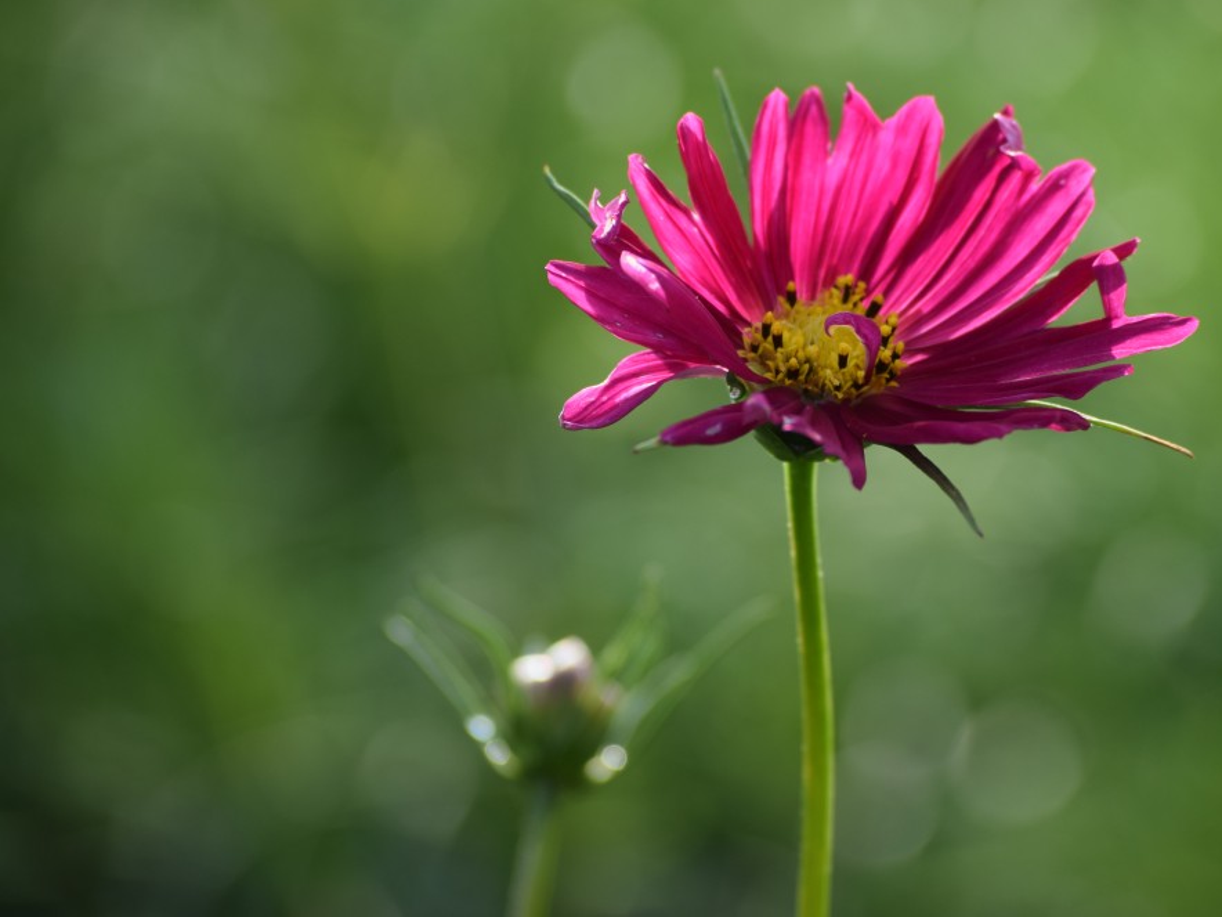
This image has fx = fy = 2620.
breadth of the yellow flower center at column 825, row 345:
0.017 m.
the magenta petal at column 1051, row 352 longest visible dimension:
0.030 m.
